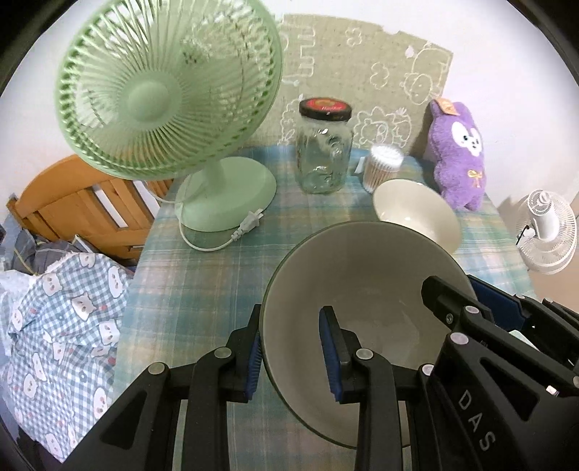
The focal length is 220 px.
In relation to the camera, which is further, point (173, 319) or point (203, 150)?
point (173, 319)

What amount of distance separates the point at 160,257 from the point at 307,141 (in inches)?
10.29

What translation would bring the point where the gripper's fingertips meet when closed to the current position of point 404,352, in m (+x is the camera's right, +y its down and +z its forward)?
(0.079, 0.035, 0.000)

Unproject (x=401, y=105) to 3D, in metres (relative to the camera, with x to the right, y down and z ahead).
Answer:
(0.211, -0.284, 0.321)

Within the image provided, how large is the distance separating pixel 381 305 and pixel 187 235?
27.6 centimetres

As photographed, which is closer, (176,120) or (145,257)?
(176,120)

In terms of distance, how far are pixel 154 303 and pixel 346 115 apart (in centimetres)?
34.6

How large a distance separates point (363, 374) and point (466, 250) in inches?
13.60

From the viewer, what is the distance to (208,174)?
0.976 feet

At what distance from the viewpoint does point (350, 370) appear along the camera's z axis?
0.069m

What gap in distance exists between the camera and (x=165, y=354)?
8.19 inches

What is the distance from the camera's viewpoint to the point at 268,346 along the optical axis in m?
0.091

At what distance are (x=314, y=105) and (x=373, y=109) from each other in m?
0.175

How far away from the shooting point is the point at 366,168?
0.333 meters

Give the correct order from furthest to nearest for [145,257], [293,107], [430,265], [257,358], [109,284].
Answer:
1. [109,284]
2. [293,107]
3. [145,257]
4. [430,265]
5. [257,358]

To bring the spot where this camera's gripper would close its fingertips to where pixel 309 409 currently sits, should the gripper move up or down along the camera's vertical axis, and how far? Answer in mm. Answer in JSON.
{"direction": "down", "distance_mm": 35}

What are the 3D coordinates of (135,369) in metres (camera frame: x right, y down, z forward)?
(-0.190, 0.141, 0.192)

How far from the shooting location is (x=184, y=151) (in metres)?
0.167

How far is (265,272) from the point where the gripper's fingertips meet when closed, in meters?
0.143

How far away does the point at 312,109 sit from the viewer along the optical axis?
9.30 inches

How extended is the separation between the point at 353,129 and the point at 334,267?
366 mm

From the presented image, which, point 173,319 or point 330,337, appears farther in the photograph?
point 173,319

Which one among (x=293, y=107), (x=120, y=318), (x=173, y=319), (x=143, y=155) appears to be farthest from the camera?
(x=120, y=318)

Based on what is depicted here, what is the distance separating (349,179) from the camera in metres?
0.370

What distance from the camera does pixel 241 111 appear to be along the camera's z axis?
0.159m

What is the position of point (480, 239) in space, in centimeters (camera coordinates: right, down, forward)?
(34.5, -2.5, 29.8)

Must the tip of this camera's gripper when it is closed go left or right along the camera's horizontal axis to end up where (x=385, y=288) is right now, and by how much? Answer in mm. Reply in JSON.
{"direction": "right", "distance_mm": 63}
